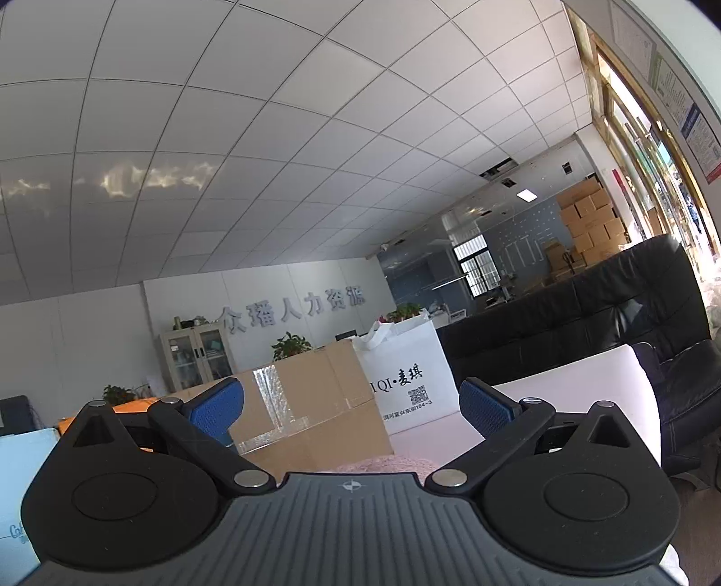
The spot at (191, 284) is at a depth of 417.7cm.
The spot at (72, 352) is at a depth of 286.3cm.
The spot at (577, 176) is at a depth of 483.7cm.
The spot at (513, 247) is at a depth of 564.8cm.
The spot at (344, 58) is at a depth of 176.1cm.
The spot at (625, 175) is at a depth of 311.4cm.
